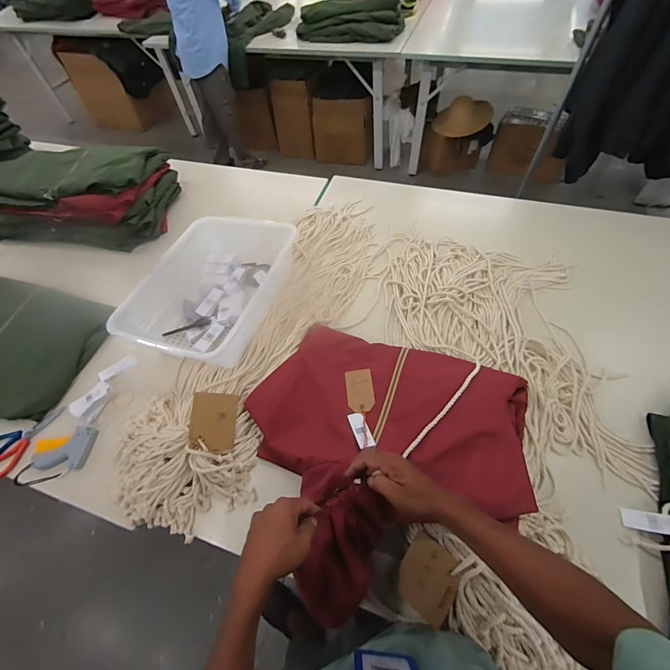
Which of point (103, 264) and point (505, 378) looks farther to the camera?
point (103, 264)

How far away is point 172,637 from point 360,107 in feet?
9.905

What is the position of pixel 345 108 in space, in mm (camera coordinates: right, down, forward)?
(69, -1522, 2254)

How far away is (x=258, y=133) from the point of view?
245.6 centimetres

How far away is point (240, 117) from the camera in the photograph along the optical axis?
2.325 metres

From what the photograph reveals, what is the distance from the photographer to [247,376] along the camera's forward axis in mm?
782

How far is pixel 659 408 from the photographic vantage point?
0.753 metres

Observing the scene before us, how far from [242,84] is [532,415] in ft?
8.369

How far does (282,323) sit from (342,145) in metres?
2.079

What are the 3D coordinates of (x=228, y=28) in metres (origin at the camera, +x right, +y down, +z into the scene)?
(-0.649, -1.862, 2.035)

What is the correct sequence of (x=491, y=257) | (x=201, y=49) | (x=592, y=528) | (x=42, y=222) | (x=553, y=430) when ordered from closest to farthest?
(x=592, y=528), (x=553, y=430), (x=491, y=257), (x=42, y=222), (x=201, y=49)

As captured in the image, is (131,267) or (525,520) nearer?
(525,520)

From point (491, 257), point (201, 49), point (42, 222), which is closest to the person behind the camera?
point (491, 257)

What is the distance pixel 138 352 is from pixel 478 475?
32.71 inches

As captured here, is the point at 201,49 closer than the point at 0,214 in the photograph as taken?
No

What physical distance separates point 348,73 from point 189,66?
3.231 ft

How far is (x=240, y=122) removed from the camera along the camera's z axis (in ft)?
7.634

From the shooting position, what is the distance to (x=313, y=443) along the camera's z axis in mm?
678

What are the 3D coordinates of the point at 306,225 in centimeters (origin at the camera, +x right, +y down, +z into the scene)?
(-8.9, -34.4, 105.4)

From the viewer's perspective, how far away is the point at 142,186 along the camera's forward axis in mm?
1058

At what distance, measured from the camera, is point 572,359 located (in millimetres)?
763

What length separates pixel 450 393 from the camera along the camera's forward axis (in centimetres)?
67.7

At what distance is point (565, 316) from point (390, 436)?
0.578 metres
